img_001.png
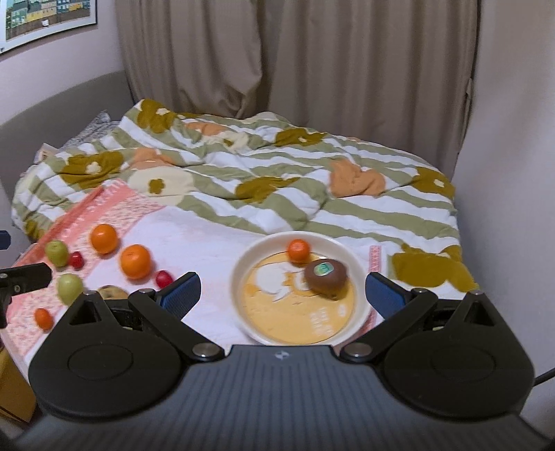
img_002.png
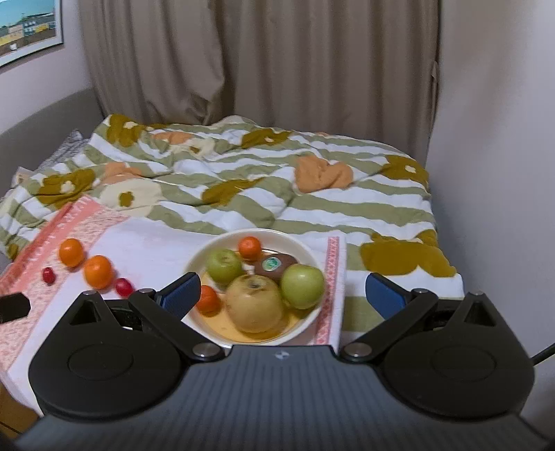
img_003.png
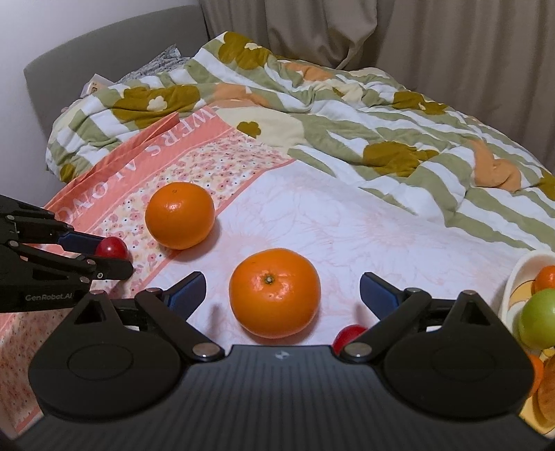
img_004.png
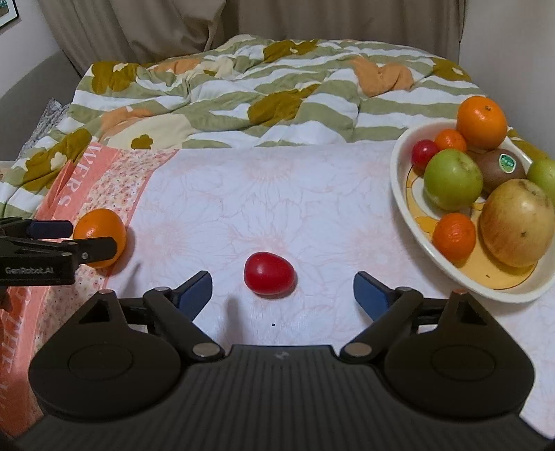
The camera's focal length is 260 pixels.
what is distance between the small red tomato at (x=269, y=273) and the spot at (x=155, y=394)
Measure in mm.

133 millimetres

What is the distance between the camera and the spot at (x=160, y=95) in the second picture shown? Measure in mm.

1308 millimetres

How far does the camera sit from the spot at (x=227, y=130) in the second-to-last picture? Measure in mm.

368 millimetres

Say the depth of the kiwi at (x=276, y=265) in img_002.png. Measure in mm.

332 millimetres

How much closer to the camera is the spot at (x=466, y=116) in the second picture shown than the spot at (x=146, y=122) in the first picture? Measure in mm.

384 millimetres

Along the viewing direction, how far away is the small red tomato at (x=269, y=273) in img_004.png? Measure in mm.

170 millimetres

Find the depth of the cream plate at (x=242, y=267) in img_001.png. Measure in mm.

372 millimetres

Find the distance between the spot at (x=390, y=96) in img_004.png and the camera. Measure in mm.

642 millimetres

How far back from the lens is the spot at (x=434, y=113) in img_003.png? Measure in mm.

805 millimetres

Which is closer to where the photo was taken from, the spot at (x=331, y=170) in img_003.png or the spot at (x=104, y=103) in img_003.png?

The spot at (x=331, y=170) in img_003.png

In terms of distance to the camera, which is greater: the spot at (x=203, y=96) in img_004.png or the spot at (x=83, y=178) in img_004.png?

The spot at (x=203, y=96) in img_004.png

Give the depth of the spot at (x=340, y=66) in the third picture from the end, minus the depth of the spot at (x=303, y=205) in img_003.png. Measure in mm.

892 millimetres

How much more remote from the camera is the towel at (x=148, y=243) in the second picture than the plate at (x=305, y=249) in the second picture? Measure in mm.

58 millimetres

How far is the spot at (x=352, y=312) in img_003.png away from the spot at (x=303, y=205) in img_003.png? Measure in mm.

111 millimetres

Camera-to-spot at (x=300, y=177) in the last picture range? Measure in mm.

244 millimetres

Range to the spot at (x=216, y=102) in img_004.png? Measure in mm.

686 millimetres

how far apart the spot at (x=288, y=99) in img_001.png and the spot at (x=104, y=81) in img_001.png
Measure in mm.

1225 millimetres

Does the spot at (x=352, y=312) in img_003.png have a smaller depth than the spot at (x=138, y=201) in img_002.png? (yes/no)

Yes

